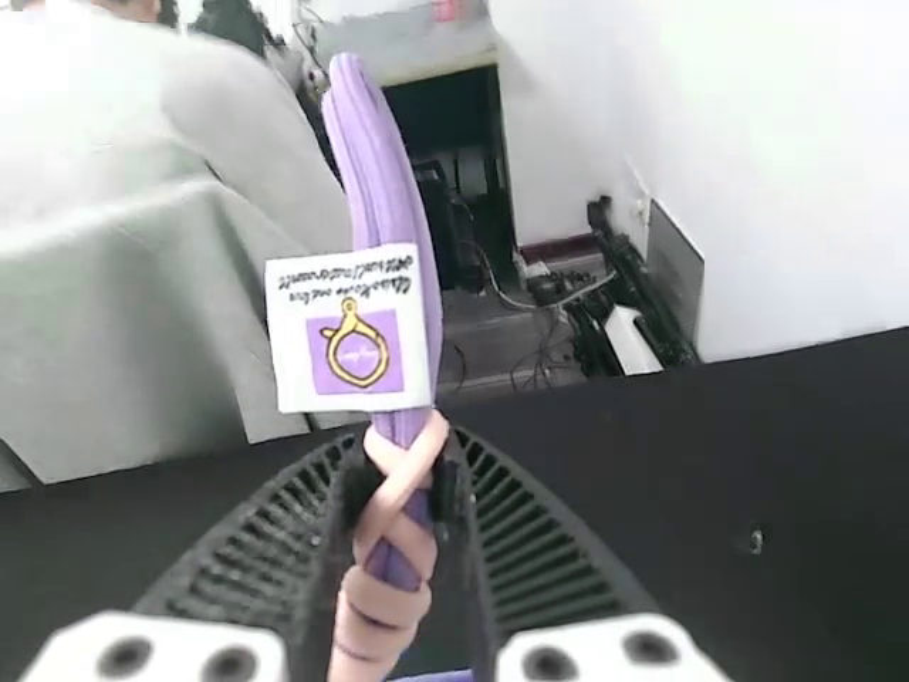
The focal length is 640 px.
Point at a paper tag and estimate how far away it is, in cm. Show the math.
Location: (345, 311)
Opposite edges: (340, 255), (354, 409)
Span in pixels = sqrt((354 - 340)^2 + (409 - 255)^2) = 155 px
Physical span: about 3.0 cm
Distance = focal length * physical span / span in pixels = 640 * 3.0 / 155 = 12.4 cm
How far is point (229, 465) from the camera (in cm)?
59.5
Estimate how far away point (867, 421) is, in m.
0.47
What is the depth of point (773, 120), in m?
0.78
